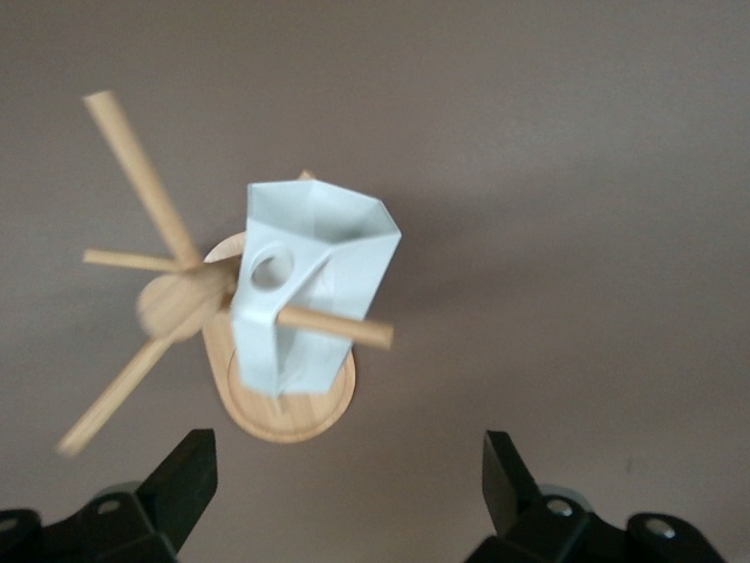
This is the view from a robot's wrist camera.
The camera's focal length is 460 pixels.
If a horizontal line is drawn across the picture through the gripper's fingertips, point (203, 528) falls below it.
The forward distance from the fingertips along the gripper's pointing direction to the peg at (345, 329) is 3.2 cm.
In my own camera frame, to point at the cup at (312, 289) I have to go up.
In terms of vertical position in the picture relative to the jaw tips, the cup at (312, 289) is further up.
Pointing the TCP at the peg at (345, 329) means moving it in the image up.
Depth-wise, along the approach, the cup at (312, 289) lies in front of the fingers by 4.0 cm.
